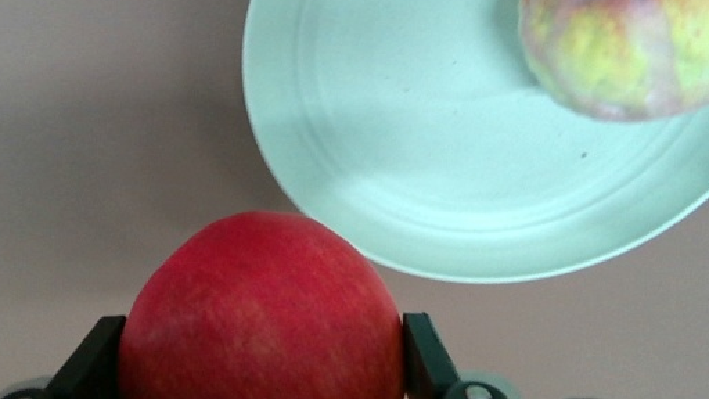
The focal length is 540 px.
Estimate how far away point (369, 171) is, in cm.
27.5
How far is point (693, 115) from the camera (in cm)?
23.9
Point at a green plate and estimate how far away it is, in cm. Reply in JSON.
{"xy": [406, 128], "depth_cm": 26.5}
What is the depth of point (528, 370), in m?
0.344
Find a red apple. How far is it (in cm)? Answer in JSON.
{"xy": [262, 342], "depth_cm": 11.8}
